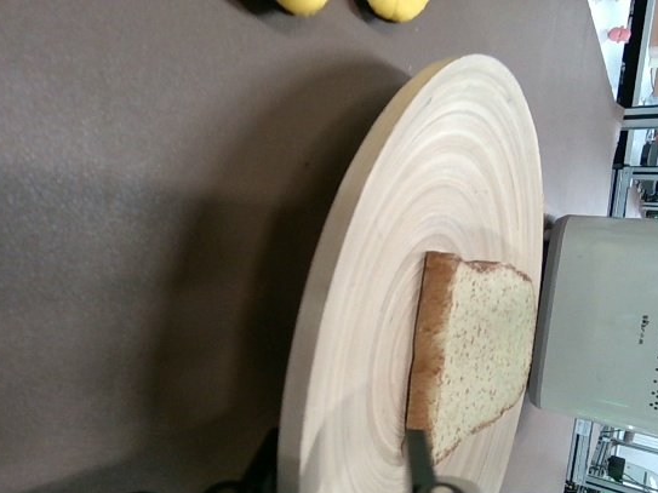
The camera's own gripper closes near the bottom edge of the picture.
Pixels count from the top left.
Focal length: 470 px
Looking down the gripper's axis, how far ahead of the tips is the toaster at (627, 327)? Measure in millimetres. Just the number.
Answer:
349
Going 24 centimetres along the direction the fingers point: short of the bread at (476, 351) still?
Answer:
no
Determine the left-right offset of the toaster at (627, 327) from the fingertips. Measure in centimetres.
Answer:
right 28.4
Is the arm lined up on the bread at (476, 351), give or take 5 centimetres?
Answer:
no
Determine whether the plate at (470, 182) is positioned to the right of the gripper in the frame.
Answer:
yes
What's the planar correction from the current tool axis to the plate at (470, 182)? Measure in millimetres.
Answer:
right 62 and up 117
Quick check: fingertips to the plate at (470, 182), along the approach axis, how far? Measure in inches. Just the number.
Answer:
4.3
